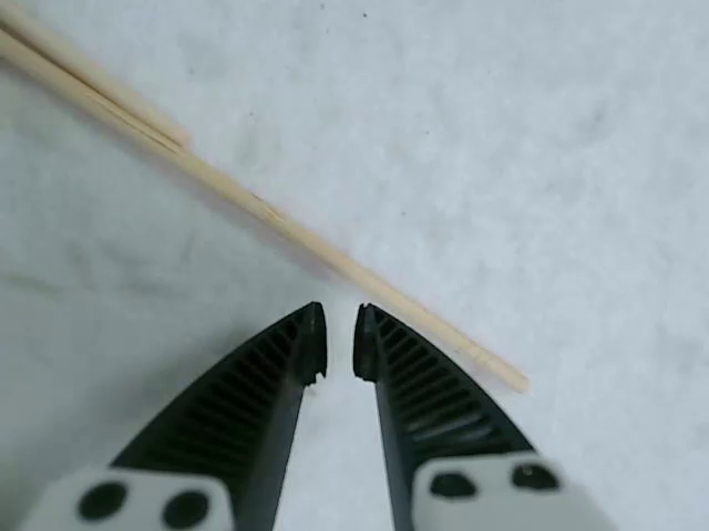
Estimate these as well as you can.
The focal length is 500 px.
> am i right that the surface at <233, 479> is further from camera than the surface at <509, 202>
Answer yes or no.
No
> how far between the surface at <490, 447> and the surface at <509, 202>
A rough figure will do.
11 cm
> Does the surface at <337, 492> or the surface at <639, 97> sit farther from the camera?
The surface at <639, 97>
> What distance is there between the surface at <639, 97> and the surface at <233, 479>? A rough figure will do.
20 cm
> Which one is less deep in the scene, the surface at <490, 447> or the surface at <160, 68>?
The surface at <490, 447>
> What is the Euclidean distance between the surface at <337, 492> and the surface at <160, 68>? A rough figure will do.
14 cm
